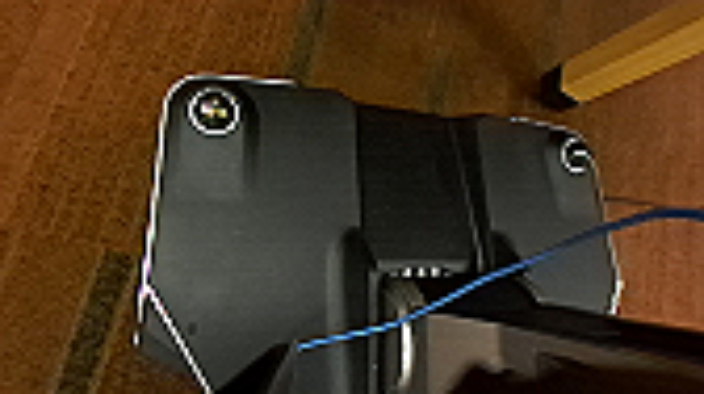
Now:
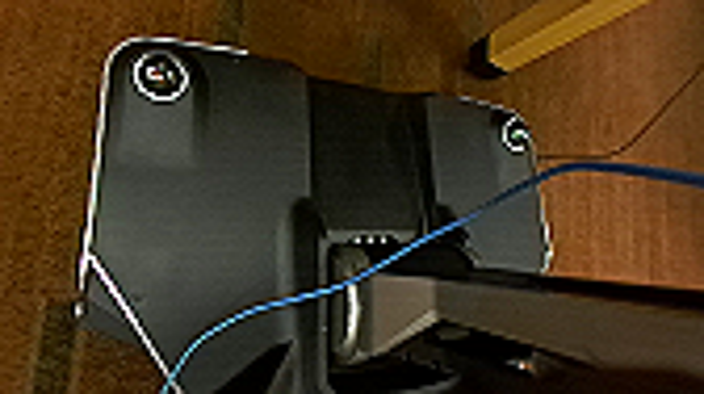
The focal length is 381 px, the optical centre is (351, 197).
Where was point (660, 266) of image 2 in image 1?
out of view
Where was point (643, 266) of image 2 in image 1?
out of view
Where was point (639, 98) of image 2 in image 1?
out of view
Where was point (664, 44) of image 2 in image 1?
out of view
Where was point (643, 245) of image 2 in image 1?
out of view
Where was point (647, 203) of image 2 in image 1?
out of view
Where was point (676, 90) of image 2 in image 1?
out of view
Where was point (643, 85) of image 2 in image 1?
out of view
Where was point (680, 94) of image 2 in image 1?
out of view
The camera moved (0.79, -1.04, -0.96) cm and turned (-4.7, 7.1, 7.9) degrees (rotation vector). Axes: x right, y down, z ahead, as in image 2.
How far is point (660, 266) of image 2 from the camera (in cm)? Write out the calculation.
Match in image 1: out of view, so can't triangulate
Estimated depth ≈ 131.5 cm
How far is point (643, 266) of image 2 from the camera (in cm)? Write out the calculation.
Match in image 1: out of view, so can't triangulate
Estimated depth ≈ 127.5 cm
